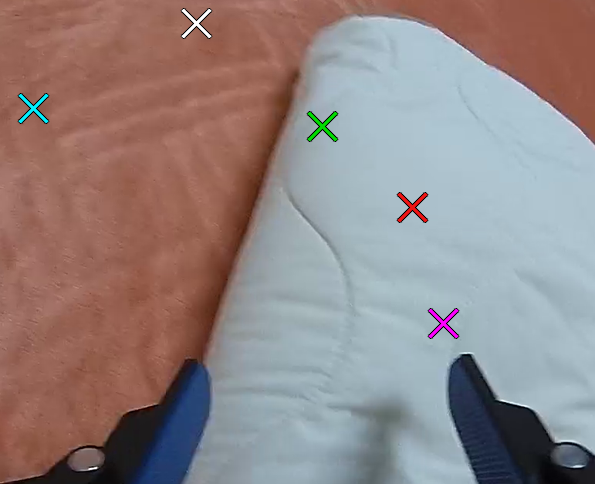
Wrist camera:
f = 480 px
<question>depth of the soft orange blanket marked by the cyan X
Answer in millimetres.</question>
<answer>207</answer>
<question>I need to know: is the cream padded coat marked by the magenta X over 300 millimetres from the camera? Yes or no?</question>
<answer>no</answer>
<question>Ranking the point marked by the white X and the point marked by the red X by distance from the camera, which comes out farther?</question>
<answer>point marked by the white X</answer>
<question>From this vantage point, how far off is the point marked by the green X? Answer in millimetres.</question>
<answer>202</answer>
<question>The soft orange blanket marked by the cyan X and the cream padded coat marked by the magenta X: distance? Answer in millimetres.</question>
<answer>212</answer>
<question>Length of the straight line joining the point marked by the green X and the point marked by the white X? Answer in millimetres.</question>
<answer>134</answer>
